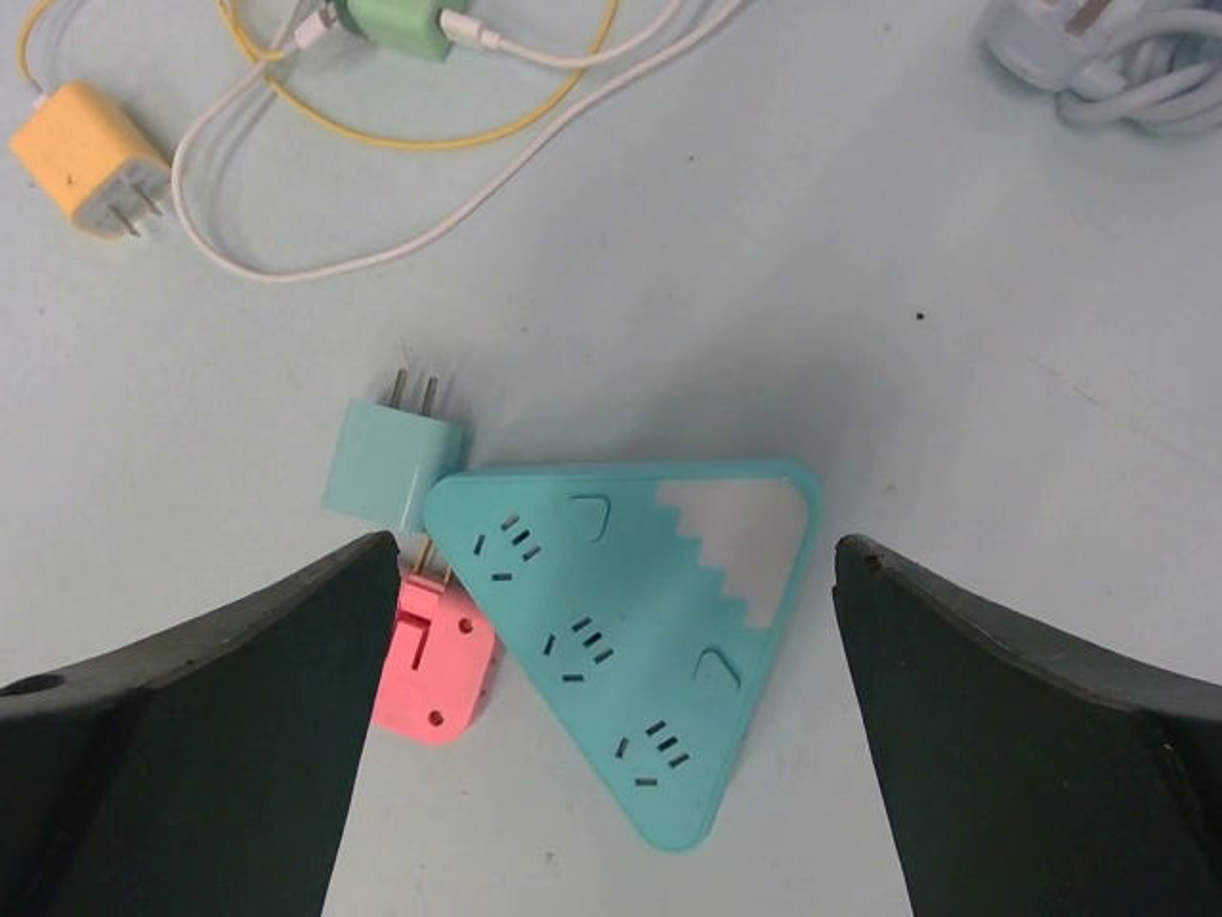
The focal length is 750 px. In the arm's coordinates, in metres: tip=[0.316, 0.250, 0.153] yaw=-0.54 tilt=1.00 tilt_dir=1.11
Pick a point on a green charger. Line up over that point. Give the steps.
Green charger: pixel (405, 27)
Spot straight below the gripper: (653, 546)
Offset right in the image ≈ -0.091 m
Offset up in the image ≈ 0.195 m
Image right, in the arm's axes = (cos(yaw), sin(yaw)) = (cos(-0.54), sin(-0.54)) = (0.858, -0.514)
Image up, in the arm's axes = (-sin(yaw), cos(yaw)) = (0.514, 0.858)
Move = offset right * image right + offset up * image up = -0.091 * (0.858, -0.514) + 0.195 * (0.514, 0.858) = (0.022, 0.214) m
New position = tip + move = (0.316, 0.250) + (0.022, 0.214) = (0.338, 0.464) m
Length of the move = sqrt(0.022^2 + 0.214^2) = 0.215 m
Lined up before the move (within 0.02 m)? 0.215 >= 0.02, so no
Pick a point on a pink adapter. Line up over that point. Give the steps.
Pink adapter: pixel (443, 644)
Spot straight below the gripper: (653, 546)
Offset right in the image ≈ -0.080 m
Offset up in the image ≈ -0.036 m
Image right, in the arm's axes = (cos(yaw), sin(yaw)) = (cos(-0.54), sin(-0.54)) = (0.858, -0.514)
Image up, in the arm's axes = (-sin(yaw), cos(yaw)) = (0.514, 0.858)
Move = offset right * image right + offset up * image up = -0.080 * (0.858, -0.514) + (-0.036) * (0.514, 0.858) = (-0.087, 0.010) m
New position = tip + move = (0.316, 0.250) + (-0.087, 0.010) = (0.229, 0.260) m
Length of the move = sqrt((-0.087)^2 + 0.010^2) = 0.088 m
Lined up before the move (within 0.02 m)? 0.088 >= 0.02, so no
